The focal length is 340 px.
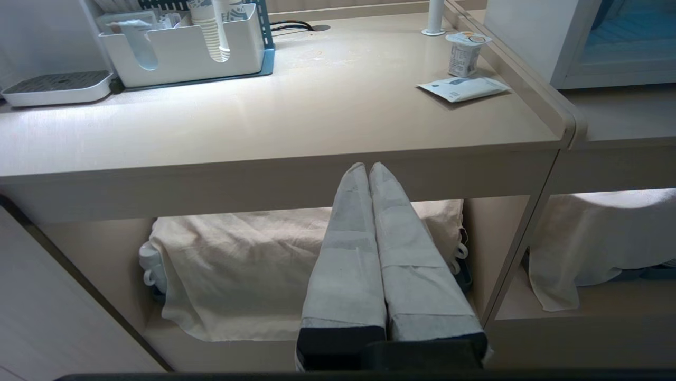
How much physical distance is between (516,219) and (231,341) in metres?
0.669

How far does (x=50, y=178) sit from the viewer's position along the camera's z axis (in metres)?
0.482

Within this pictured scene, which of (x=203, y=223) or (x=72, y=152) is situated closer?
(x=72, y=152)

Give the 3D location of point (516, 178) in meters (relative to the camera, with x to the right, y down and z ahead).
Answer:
(0.258, -0.026, 0.498)

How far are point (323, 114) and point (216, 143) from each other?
0.168 meters

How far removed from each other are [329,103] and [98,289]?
0.588 meters

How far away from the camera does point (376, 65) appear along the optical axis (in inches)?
27.06

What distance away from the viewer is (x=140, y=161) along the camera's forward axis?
48.3 cm

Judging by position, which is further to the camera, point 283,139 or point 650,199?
point 650,199

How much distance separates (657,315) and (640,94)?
563 mm

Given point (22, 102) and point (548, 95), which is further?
point (22, 102)

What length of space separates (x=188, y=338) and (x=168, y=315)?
0.075 metres

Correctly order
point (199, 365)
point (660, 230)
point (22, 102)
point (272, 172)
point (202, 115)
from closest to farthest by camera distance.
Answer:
point (272, 172) → point (202, 115) → point (22, 102) → point (660, 230) → point (199, 365)

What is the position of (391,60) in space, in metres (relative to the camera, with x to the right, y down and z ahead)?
(0.109, -0.279, 0.707)

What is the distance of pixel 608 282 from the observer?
0.827m

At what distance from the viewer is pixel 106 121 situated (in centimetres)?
58.5

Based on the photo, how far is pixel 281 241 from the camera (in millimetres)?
779

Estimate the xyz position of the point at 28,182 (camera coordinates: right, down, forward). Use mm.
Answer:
(-437, -19, 485)

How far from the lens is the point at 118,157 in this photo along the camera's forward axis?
495mm

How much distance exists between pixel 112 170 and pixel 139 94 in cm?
25.6

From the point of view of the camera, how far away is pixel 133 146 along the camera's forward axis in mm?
515

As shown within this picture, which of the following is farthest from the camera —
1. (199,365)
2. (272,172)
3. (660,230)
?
(199,365)

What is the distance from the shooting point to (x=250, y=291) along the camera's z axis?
818mm
